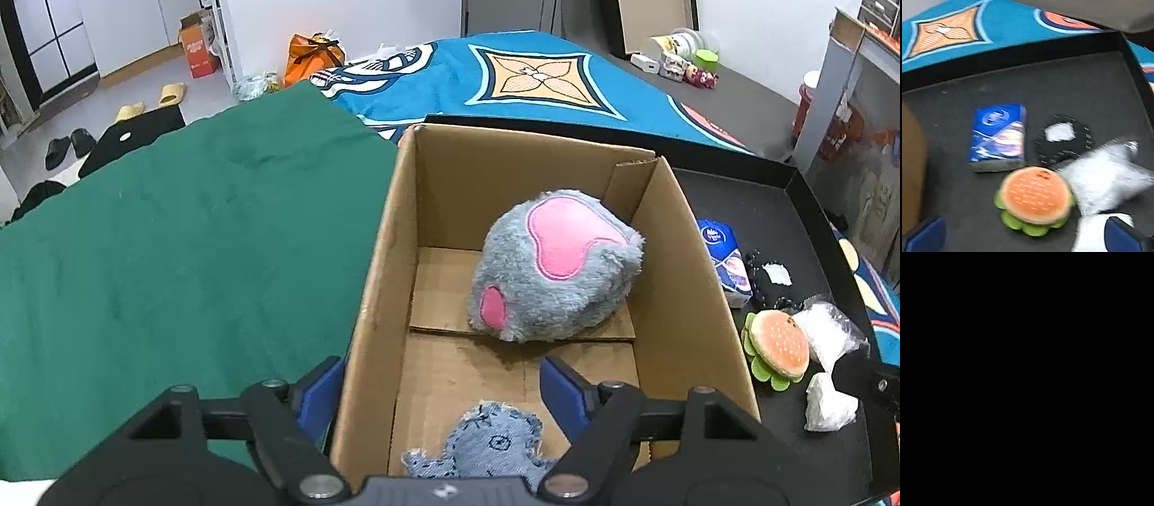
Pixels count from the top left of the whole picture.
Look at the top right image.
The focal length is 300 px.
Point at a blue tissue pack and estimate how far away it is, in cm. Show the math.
Pixel: (998, 137)
Endpoints: (971, 137), (1023, 138)
Apparent span = sqrt((1023 - 971)**2 + (138 - 137)**2) = 52 px
Real span ~ 5.0 cm
Distance from the camera = focal length * real span / apparent span = 300 * 5.0 / 52 = 28.8 cm
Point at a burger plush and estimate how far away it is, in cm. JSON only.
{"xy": [1036, 196], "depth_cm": 22.2}
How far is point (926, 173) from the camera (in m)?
0.295
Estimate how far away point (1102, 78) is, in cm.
33.1
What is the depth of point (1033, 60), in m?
0.369
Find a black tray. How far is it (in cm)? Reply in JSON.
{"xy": [1152, 107], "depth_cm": 27.0}
